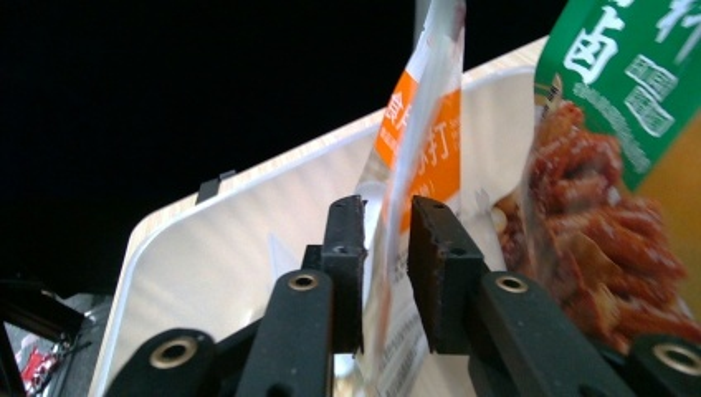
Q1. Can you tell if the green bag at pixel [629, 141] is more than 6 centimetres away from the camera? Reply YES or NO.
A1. YES

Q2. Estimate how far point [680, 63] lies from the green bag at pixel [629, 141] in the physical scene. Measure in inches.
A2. About 1.0 inches apart.

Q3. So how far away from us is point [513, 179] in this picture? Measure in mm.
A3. Point [513, 179] sits about 234 millimetres away.

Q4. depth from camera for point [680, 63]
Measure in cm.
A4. The camera is 10.2 centimetres from point [680, 63].

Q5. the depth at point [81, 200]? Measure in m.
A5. Somewhere near 0.890 metres.

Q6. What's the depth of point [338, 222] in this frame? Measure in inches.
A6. It's roughly 3.5 inches from the lens.

